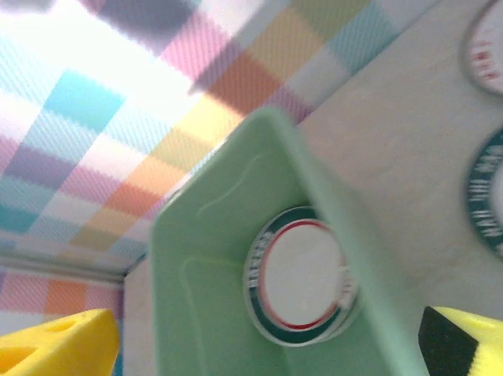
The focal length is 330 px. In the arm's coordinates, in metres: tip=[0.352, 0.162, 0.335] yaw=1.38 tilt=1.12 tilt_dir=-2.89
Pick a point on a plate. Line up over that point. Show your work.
Plate: pixel (500, 183)
Going straight down, the gripper lands at: (497, 357)
Error right in the picture: about 0.052 m
Error up in the picture: about 0.167 m
Picture right, in the arm's axes = (cos(yaw), sin(yaw)) = (cos(1.38), sin(1.38)) = (0.190, 0.982)
Picture up, in the arm's axes = (-sin(yaw), cos(yaw)) = (-0.982, 0.190)
Move = error right * picture right + error up * picture up = 0.052 * (0.190, 0.982) + 0.167 * (-0.982, 0.190) = (-0.154, 0.083) m
Goal = tip + move = (0.352, 0.162) + (-0.154, 0.083) = (0.198, 0.245) m
Distance to move = sqrt((-0.154)^2 + 0.083^2) = 0.175 m
Lined up before moving (within 0.02 m)? 0.175 >= 0.02, so no
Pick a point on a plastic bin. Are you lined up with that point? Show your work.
Plastic bin: pixel (213, 355)
Going straight down, the gripper lands at: (497, 357)
Error right in the picture: about -0.260 m
Error up in the picture: about 0.008 m
Picture right, in the arm's axes = (cos(yaw), sin(yaw)) = (cos(1.38), sin(1.38)) = (0.190, 0.982)
Picture up, in the arm's axes = (-sin(yaw), cos(yaw)) = (-0.982, 0.190)
Move = error right * picture right + error up * picture up = -0.260 * (0.190, 0.982) + 0.008 * (-0.982, 0.190) = (-0.057, -0.254) m
Goal = tip + move = (0.352, 0.162) + (-0.057, -0.254) = (0.295, -0.092) m
Distance to move = sqrt((-0.057)^2 + (-0.254)^2) = 0.260 m
Lined up (within 0.02 m)? 0.260 >= 0.02, so no
